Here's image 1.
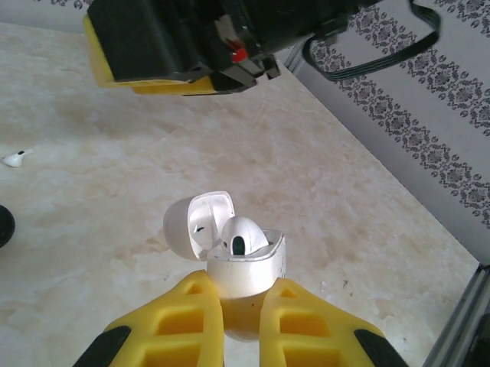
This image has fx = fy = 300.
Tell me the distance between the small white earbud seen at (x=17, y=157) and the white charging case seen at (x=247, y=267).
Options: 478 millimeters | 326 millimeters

326 millimeters

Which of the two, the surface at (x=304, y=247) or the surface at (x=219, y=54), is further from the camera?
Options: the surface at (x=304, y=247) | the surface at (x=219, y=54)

the surface at (x=304, y=247)

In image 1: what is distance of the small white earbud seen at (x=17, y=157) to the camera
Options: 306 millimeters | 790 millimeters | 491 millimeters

306 millimeters

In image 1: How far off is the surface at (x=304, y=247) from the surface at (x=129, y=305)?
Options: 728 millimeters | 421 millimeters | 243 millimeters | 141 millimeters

243 millimeters

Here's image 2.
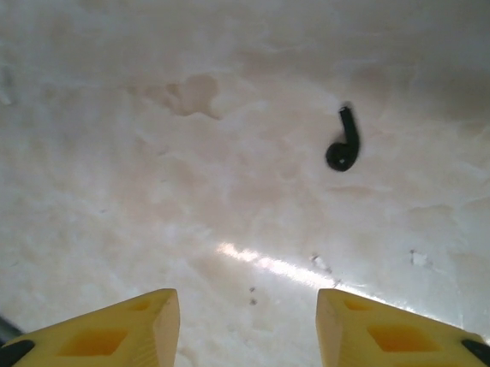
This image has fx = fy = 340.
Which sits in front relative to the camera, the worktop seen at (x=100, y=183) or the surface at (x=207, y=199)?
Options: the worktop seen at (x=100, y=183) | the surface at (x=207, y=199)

the surface at (x=207, y=199)

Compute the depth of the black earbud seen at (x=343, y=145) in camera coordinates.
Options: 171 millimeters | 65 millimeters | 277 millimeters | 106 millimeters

171 millimeters

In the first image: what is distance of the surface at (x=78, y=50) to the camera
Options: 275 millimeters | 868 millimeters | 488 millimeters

488 millimeters

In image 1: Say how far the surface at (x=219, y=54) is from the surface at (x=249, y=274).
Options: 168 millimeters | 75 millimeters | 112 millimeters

112 millimeters

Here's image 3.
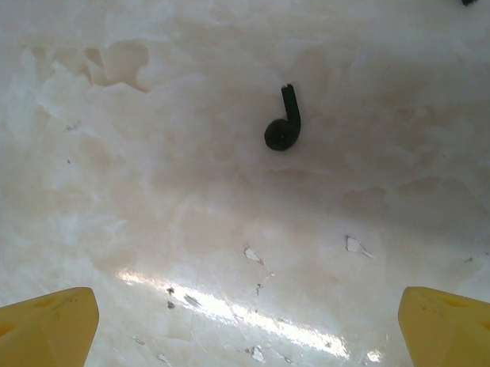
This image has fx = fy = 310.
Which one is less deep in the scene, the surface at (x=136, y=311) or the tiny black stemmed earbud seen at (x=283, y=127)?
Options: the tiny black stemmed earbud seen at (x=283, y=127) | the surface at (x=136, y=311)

the tiny black stemmed earbud seen at (x=283, y=127)

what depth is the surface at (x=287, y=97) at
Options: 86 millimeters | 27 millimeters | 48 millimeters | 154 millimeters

154 millimeters

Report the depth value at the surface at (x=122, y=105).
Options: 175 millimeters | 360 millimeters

175 millimeters

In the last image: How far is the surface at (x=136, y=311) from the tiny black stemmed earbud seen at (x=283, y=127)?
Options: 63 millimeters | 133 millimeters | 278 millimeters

133 millimeters

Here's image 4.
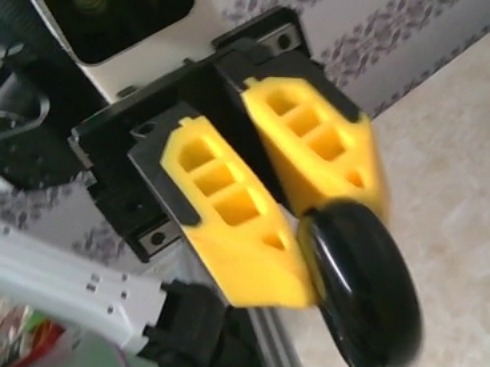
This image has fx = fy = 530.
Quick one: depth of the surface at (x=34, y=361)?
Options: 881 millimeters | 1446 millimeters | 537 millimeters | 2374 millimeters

881 millimeters

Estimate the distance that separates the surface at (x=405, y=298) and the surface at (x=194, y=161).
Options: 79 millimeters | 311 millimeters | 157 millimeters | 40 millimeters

79 millimeters

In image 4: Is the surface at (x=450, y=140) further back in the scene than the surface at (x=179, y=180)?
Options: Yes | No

Yes

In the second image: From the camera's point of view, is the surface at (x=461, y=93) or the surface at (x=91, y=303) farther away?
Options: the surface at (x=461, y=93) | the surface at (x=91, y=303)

the surface at (x=91, y=303)

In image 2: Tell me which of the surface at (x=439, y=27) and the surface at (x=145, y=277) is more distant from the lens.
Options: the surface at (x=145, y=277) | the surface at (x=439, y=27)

the surface at (x=145, y=277)

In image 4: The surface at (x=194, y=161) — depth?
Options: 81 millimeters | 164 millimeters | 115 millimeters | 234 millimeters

164 millimeters

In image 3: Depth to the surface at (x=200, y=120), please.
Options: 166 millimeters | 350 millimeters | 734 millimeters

166 millimeters

